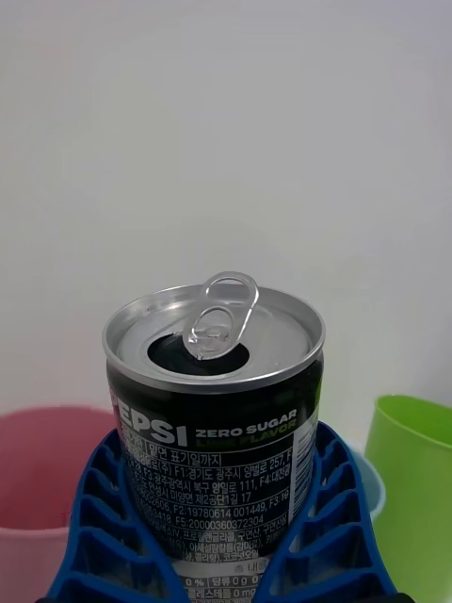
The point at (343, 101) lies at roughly 51 centimeters from the camera.
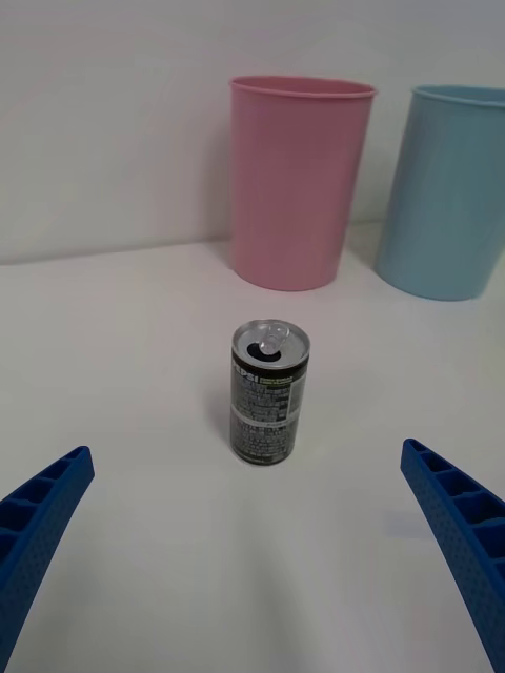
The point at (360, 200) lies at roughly 69 centimeters from the camera.
